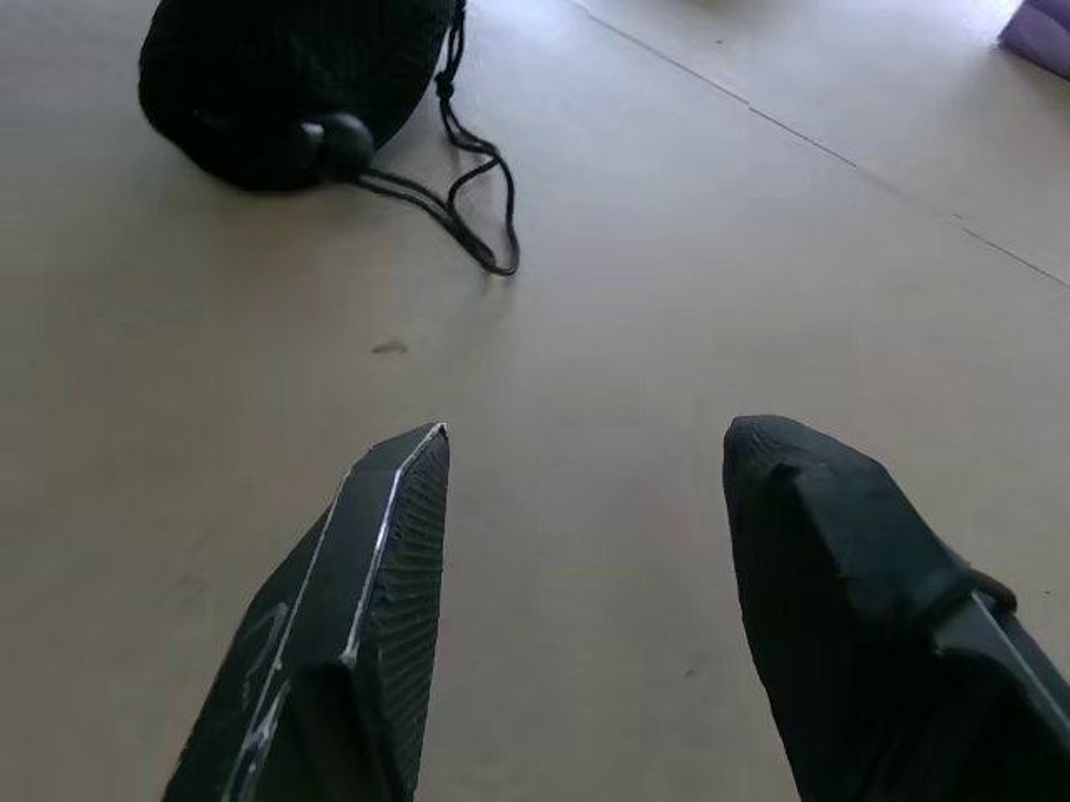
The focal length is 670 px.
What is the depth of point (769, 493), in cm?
7.6
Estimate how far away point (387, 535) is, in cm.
6.8
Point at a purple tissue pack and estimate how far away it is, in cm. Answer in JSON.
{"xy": [1039, 32], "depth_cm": 36.0}
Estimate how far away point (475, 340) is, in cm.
17.2
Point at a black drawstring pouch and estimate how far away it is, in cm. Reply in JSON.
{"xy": [285, 76], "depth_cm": 17.8}
